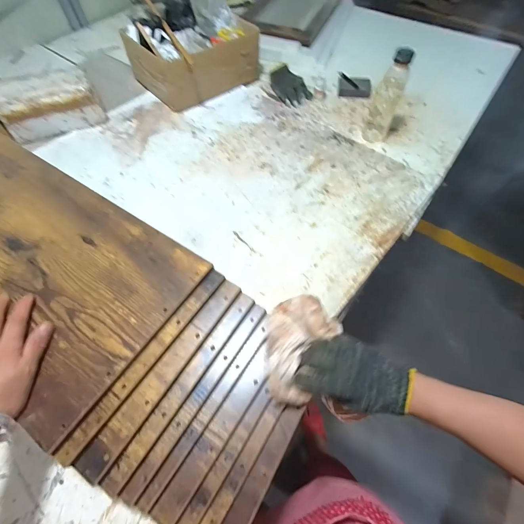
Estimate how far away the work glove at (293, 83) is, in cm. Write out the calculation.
Edges: (276, 67), (300, 103)
Real span ≈ 13.4 cm
Apparent span = √((300 - 276)² + (103 - 67)²) = 43 px
Focal length ≈ 280 px
Depth = focal length × real span / apparent span = 280 × 13.4 / 43 = 87.3 cm
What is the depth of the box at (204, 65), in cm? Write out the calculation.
Edges: (132, 72), (259, 61)
Real span ≈ 37.5 cm
Apparent span = √((259 - 132)² + (72 - 61)²) = 127 px
Depth = focal length × real span / apparent span = 280 × 37.5 / 127 = 82.7 cm
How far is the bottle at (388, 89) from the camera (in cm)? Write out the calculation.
Edges: (406, 47), (369, 142)
Real span ≈ 24.8 cm
Apparent span = √((406 - 369)² + (142 - 47)²) = 102 px
Depth = focal length × real span / apparent span = 280 × 24.8 / 102 = 68.1 cm
